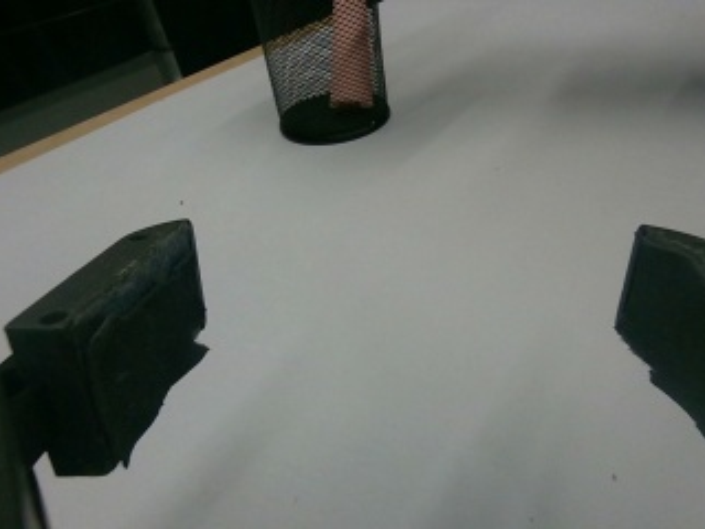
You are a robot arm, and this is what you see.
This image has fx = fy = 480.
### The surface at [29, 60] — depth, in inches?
59.8

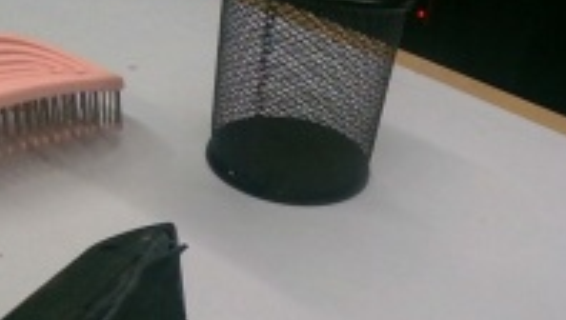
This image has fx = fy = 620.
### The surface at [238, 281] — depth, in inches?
9.5

